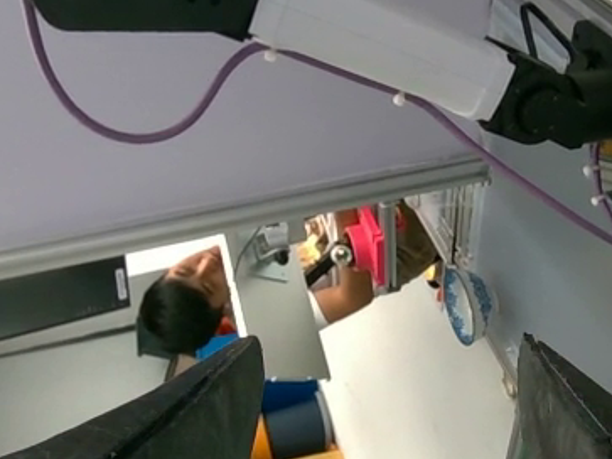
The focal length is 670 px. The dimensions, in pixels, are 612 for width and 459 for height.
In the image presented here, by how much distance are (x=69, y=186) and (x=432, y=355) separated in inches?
77.08

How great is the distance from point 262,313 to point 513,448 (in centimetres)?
44.6

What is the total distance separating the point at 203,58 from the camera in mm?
773

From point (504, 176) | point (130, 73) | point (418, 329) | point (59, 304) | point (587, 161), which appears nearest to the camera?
point (587, 161)

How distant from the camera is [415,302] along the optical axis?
270.9 centimetres

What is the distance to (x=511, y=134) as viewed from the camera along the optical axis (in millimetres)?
512

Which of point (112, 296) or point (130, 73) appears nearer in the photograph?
point (130, 73)

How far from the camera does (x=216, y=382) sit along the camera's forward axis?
0.116 metres

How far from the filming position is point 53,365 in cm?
354.3

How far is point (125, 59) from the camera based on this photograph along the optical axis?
2.481 feet

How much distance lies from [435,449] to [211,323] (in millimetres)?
1016

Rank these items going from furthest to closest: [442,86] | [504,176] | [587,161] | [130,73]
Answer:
[504,176] > [130,73] > [587,161] > [442,86]

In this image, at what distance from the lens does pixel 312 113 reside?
84.4cm

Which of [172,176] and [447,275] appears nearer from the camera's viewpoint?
[172,176]

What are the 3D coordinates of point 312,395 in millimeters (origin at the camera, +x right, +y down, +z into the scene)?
(32, 728, 2895)

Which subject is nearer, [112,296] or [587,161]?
[587,161]

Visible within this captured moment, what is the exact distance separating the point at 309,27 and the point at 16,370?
11.568 ft

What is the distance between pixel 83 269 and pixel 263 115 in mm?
357

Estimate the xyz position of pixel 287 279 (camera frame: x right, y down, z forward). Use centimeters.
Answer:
(-3.0, 8.7, 116.1)

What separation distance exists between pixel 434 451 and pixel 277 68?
1836mm

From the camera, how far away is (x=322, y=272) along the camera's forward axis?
1.727m

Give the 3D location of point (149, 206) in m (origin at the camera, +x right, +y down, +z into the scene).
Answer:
(-0.194, -0.027, 0.876)

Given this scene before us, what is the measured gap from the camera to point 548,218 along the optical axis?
29.68 inches
